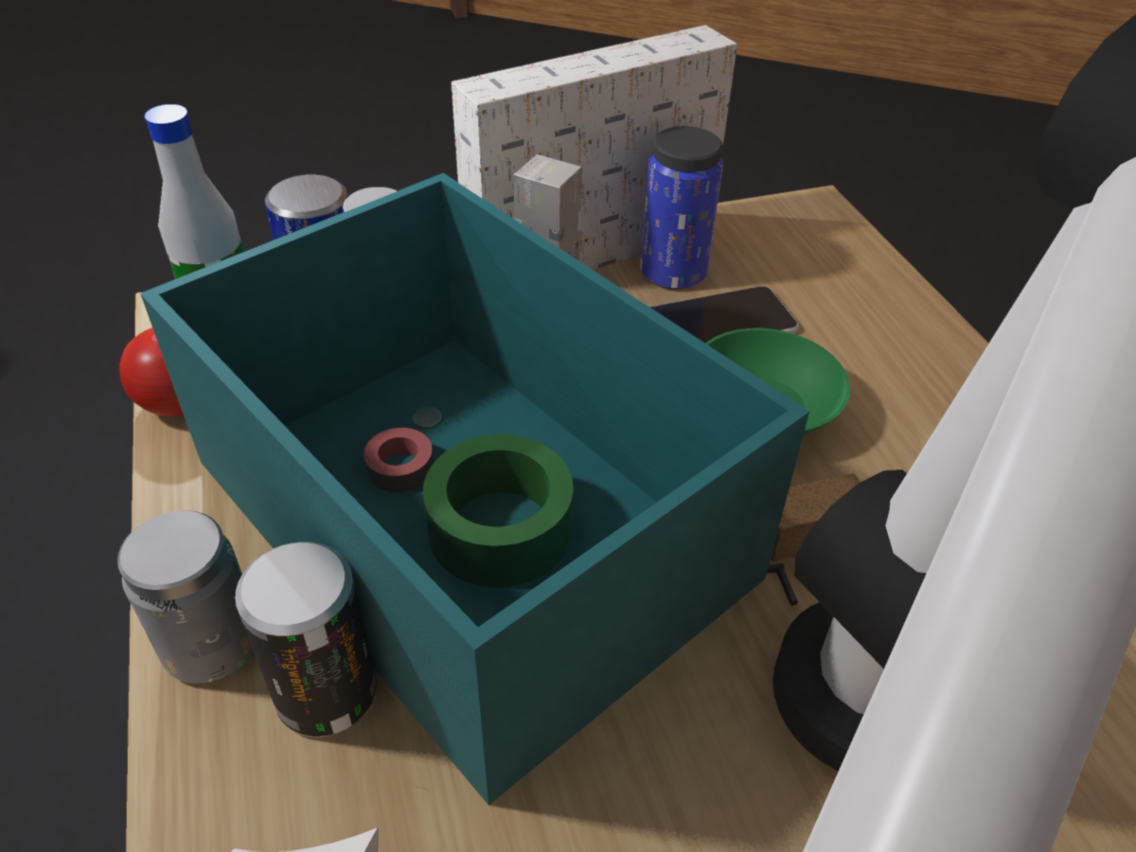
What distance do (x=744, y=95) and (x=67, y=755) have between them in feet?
7.449

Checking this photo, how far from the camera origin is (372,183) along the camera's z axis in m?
2.282

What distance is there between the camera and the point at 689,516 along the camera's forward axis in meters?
0.551

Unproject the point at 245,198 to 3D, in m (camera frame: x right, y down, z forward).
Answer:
(-0.751, -0.530, 2.223)

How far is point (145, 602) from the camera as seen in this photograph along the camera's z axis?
0.575 m

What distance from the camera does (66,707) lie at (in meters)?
1.283

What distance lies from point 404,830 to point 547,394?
0.369 metres

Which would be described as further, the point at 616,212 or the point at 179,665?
the point at 616,212

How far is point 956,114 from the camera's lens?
260.1cm

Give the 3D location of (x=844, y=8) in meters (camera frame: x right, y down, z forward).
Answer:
(0.775, -1.168, 2.673)

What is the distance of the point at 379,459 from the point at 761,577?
309 millimetres

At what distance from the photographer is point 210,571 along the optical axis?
0.577m

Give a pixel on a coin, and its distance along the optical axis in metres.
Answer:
(427, 417), 0.817 metres

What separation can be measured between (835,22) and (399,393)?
2.352m

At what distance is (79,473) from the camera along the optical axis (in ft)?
5.214

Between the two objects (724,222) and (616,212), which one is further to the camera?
(724,222)

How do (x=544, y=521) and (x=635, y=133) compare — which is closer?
(x=544, y=521)

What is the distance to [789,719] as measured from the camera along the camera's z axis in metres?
0.610
